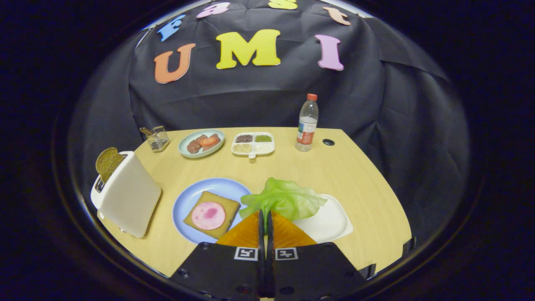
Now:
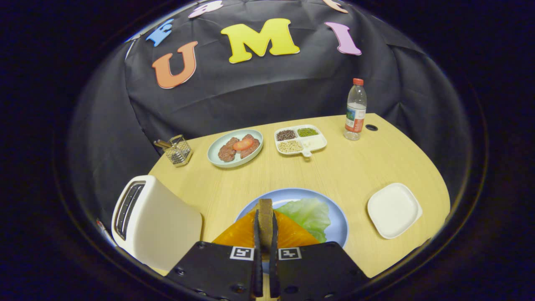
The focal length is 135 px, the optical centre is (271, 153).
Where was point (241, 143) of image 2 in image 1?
[207, 140]
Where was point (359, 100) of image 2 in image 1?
[310, 114]
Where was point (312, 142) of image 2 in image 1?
[262, 147]
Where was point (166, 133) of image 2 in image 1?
[152, 122]
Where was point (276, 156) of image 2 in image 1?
[229, 155]
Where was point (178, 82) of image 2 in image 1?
[171, 79]
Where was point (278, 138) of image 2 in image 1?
[237, 140]
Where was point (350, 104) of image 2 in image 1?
[302, 118]
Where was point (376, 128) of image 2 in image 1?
[333, 144]
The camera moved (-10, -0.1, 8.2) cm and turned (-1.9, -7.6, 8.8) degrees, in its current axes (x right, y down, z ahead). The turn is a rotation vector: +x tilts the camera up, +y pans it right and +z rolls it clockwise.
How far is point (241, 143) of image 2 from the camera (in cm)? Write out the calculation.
Same point in image 1: (207, 140)
Lens distortion: too large to triangulate
Estimated depth ≈ 43.8 cm
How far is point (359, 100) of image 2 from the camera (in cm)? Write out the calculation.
Same point in image 1: (310, 114)
Lens distortion: too large to triangulate
Estimated depth ≈ 29.0 cm
